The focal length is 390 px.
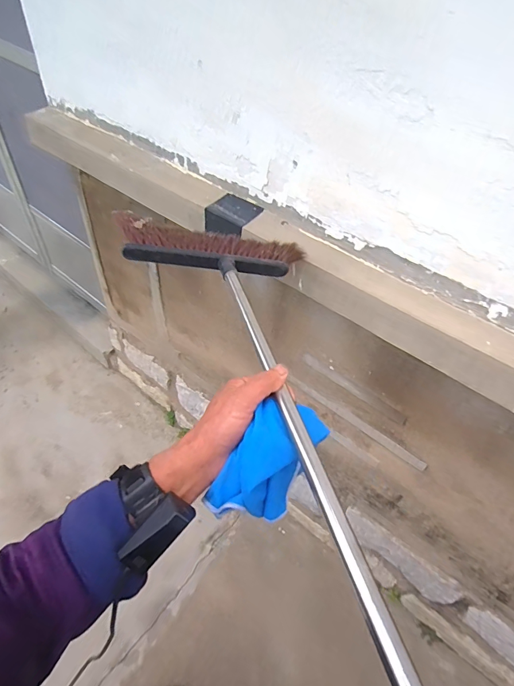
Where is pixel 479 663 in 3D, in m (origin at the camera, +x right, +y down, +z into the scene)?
(0.672, 0.958, 1.185)

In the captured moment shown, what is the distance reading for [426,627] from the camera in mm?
1269

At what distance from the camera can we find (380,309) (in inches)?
25.77

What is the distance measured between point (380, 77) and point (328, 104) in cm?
9.0

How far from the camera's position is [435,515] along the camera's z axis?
3.333 ft

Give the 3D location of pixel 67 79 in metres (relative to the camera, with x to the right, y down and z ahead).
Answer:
(-0.493, -0.691, 1.021)

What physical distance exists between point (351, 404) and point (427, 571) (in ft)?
2.01

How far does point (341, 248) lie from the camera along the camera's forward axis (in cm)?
70.8

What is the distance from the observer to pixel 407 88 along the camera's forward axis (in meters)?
0.51

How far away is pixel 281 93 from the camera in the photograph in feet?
2.09

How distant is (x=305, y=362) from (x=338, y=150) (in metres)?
0.50

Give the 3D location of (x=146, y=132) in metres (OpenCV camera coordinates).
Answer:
(-0.260, -0.499, 0.920)

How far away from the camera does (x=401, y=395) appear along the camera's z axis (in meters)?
0.85

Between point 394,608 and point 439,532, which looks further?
point 394,608

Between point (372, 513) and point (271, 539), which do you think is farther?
point (271, 539)

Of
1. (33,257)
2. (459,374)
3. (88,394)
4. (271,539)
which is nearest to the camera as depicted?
(459,374)

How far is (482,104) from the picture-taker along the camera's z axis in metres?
0.47

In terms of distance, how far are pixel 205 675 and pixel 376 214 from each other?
53.57 inches

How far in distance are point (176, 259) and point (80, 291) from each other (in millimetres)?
1610

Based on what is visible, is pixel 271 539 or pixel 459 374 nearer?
pixel 459 374

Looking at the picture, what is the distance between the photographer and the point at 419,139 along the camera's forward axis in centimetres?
53.5

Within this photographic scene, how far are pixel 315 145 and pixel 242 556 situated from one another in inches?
51.22

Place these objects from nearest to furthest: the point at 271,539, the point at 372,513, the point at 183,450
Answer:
the point at 183,450, the point at 372,513, the point at 271,539
